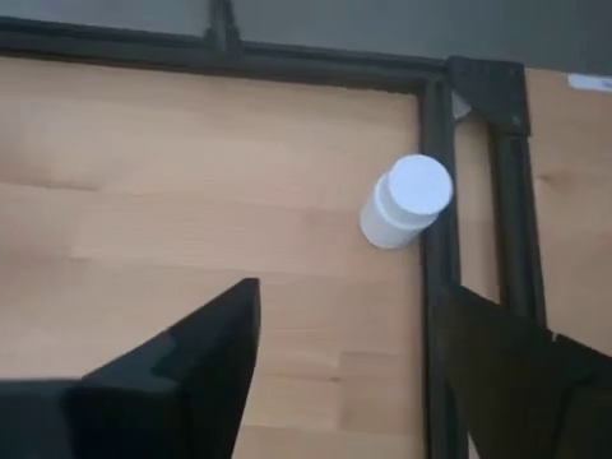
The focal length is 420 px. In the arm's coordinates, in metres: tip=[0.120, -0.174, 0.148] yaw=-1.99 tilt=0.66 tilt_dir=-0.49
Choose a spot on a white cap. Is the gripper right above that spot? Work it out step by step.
White cap: pixel (412, 195)
Where the gripper would land: (309, 333)
Offset right in the picture ≈ 0.051 m
Offset up in the picture ≈ 0.069 m
Picture right, in the arm's axes = (cos(yaw), sin(yaw)) = (cos(-1.99), sin(-1.99)) = (-0.407, -0.913)
Picture up, in the arm's axes = (-sin(yaw), cos(yaw)) = (0.913, -0.407)
Move = offset right × picture right + offset up × picture up = 0.051 × (-0.407, -0.913) + 0.069 × (0.913, -0.407) = (0.042, -0.075) m
Goal = tip + move = (0.120, -0.174) + (0.042, -0.075) = (0.162, -0.249) m
Distance to move = √(0.042² + (-0.075)²) = 0.086 m
Lined up (within 0.02 m)? 0.086 ≥ 0.02, so no
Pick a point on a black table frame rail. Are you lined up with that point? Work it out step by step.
Black table frame rail: pixel (488, 83)
Where the gripper would land: (309, 333)
Offset right in the picture ≈ 0.131 m
Offset up in the picture ≈ 0.178 m
Picture right, in the arm's axes = (cos(yaw), sin(yaw)) = (cos(-1.99), sin(-1.99)) = (-0.407, -0.913)
Picture up, in the arm's axes = (-sin(yaw), cos(yaw)) = (0.913, -0.407)
Move = offset right × picture right + offset up × picture up = 0.131 × (-0.407, -0.913) + 0.178 × (0.913, -0.407) = (0.109, -0.192) m
Goal = tip + move = (0.120, -0.174) + (0.109, -0.192) = (0.229, -0.366) m
Distance to move = √(0.109² + (-0.192)²) = 0.221 m
Lined up (within 0.02 m)? 0.221 ≥ 0.02, so no
